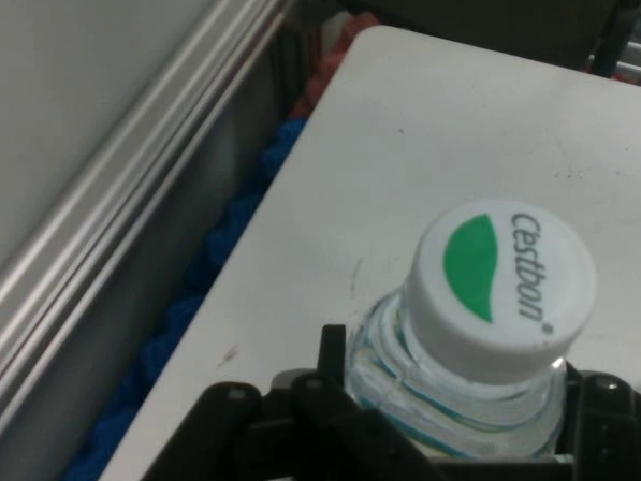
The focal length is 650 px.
Operator: What depth does the camera see point (122, 213) at? No need to be exact. Tell me briefly.
Robot: 22 inches or so.
Operator: Range to point (103, 132)? No need to be exact. Answer in a sentence.
Robot: The depth is 21 inches.
Operator: From the camera's point of view, which is nearer: point (430, 73) or point (62, 46)? Answer in a sentence.
Robot: That's point (62, 46).
Operator: How far is point (122, 213) to point (601, 331)? No need to be exact. Tell me briefly.
Robot: Approximately 15 inches.
Operator: What distance is point (334, 10) from the camera at? No need to be exact. Tell me briefly.
Robot: 29 inches, roughly.
Operator: Which is closer to where the photo was taken from, point (246, 395) or point (601, 331)? Answer in a sentence.
Robot: Point (246, 395) sits closer.
Operator: Work out how far point (62, 46) is from point (103, 132). No need to be exact. Answer in a sentence.
Robot: I get 3 inches.
